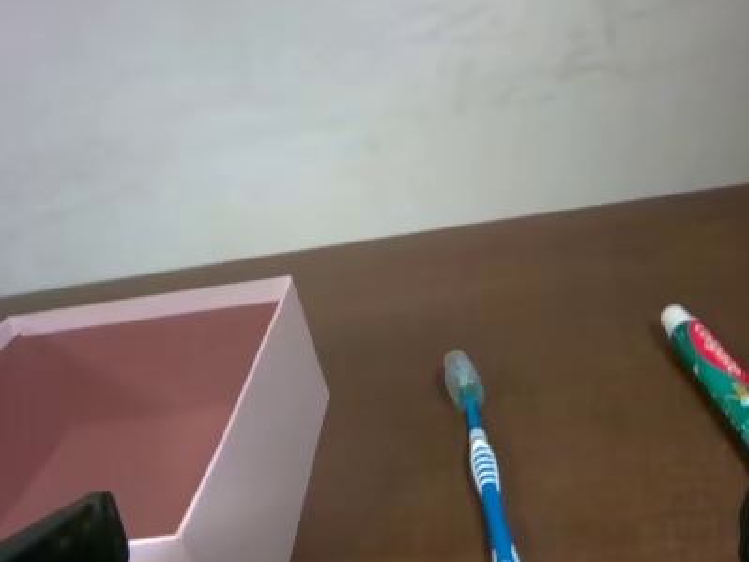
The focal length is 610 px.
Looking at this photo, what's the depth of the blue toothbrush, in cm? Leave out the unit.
36.6
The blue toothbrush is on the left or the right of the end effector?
right
